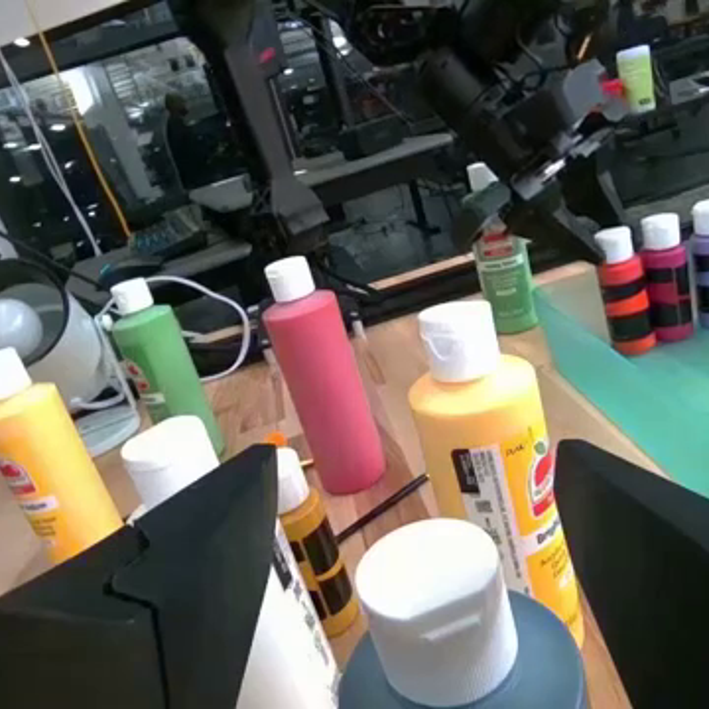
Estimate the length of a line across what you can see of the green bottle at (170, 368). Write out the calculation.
True size ≈ 4.8 cm
Edge pixels: (135, 383), (192, 360)
Apparent size = √((192 − 135)² + (383 − 360)²) = 61 px
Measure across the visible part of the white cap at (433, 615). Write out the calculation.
True size ≈ 2.8 cm
Edge pixels: (368, 631), (506, 598)
Apparent size = √((506 − 368)² + (631 − 598)²) = 142 px
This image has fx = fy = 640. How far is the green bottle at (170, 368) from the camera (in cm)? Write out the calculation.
Depth = focal length × true size / apparent size = 640 × 4.8 / 61 = 50.4 cm
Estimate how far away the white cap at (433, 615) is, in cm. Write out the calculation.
Depth = focal length × true size / apparent size = 640 × 2.8 / 142 = 12.6 cm
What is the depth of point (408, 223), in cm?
451.4
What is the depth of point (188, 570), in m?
0.07
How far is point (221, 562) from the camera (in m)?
0.07
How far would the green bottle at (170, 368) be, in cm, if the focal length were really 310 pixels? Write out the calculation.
Depth = focal length × true size / apparent size = 310 × 4.8 / 61 = 24.4 cm
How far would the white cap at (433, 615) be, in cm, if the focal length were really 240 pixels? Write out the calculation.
Depth = focal length × true size / apparent size = 240 × 2.8 / 142 = 4.7 cm
